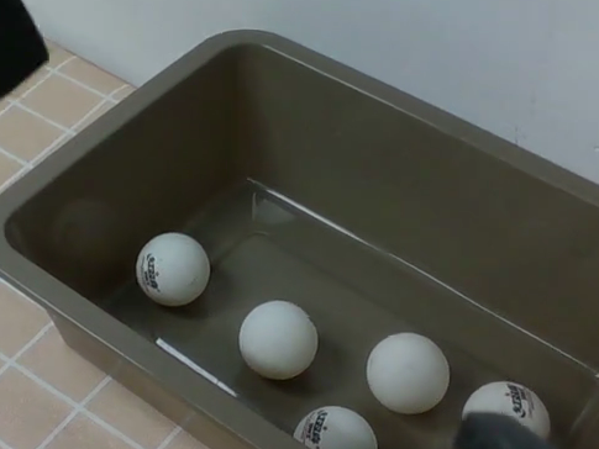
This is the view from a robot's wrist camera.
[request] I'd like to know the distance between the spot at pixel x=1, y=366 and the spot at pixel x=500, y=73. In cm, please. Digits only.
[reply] 29.7
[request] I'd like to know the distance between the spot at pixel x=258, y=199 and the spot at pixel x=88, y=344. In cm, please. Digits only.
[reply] 16.2
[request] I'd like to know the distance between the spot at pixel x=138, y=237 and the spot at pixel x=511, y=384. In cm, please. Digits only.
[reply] 21.5
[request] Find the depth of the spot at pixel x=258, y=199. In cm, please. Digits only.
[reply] 67.6
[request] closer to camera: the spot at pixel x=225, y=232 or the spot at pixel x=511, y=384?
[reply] spot at pixel x=511, y=384
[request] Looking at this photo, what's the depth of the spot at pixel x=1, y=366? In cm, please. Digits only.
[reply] 57.8
